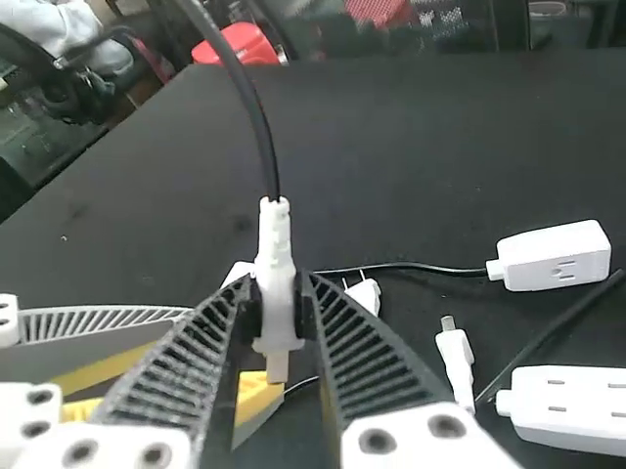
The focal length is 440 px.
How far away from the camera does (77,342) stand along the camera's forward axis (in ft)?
0.48

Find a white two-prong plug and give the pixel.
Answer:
(275, 255)

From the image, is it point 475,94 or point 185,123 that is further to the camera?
point 185,123

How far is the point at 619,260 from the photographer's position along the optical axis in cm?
23.2

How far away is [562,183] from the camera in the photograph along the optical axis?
28.0cm

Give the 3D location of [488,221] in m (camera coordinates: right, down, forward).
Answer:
(0.114, -0.004, 0.281)

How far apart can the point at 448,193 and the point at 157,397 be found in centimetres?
26.6

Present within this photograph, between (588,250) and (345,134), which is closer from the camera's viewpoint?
(588,250)

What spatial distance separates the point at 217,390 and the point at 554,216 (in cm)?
24.6

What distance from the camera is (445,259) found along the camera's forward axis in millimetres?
273

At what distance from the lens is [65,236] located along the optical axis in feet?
1.55

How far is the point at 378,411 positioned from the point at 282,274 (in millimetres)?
51

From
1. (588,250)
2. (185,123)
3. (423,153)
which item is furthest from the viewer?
(185,123)

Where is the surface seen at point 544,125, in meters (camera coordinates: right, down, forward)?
(0.170, -0.074, 0.321)

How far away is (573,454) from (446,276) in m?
0.11

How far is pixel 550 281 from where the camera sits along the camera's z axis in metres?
0.23

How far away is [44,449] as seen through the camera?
70mm

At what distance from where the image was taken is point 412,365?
0.09 metres
